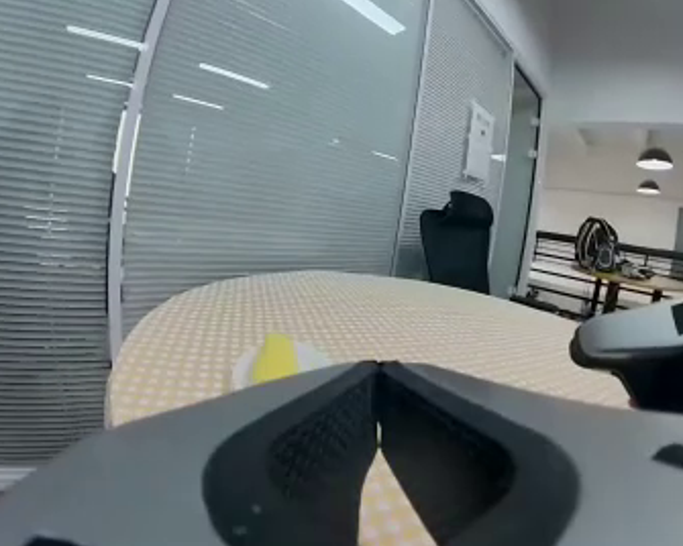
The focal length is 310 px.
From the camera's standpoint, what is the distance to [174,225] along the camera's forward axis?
762mm

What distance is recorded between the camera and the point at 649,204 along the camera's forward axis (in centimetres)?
268.3

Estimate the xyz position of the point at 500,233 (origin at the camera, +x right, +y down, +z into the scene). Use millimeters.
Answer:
(1221, -278, 2177)

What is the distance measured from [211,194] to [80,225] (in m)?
0.340

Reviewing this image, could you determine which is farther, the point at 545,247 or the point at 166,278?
the point at 545,247

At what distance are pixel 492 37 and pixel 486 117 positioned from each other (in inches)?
21.83

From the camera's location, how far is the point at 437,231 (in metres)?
1.238

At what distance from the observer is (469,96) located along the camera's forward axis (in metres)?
1.401

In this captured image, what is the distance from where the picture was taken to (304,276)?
91.5cm

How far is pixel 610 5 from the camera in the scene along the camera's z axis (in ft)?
5.005

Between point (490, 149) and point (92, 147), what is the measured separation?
1907 mm

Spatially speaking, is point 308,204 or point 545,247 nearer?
point 308,204

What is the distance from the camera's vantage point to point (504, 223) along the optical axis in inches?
85.89

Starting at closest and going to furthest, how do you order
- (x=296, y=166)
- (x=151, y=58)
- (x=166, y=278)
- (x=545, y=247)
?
(x=151, y=58)
(x=166, y=278)
(x=296, y=166)
(x=545, y=247)

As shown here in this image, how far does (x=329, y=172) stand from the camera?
1.009 meters

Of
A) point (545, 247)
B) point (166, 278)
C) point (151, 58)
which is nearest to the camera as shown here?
point (151, 58)

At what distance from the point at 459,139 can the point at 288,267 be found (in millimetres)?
1119

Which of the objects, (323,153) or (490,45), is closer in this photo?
(323,153)

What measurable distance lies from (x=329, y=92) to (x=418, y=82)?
49.8 centimetres

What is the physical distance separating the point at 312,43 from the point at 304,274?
742 millimetres

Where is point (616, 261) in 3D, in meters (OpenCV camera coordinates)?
(1.853, -0.001, 1.652)

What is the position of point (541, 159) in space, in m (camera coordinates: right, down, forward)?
(1.800, -0.968, 2.311)

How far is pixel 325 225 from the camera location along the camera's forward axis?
3.488ft
